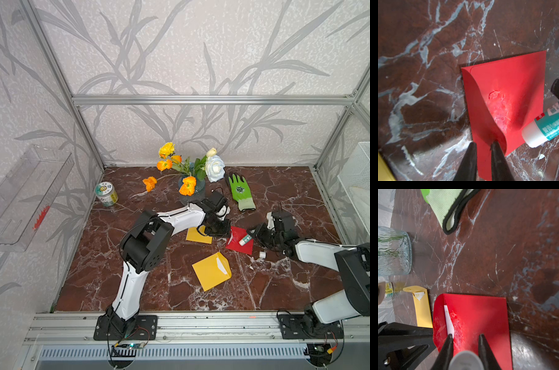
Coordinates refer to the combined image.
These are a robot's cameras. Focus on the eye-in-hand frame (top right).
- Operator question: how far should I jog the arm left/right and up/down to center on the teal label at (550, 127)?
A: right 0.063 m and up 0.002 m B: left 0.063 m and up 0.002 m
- A: right 0.063 m and up 0.002 m
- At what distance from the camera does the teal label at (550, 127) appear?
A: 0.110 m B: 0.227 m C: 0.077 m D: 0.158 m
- A: 0.110 m
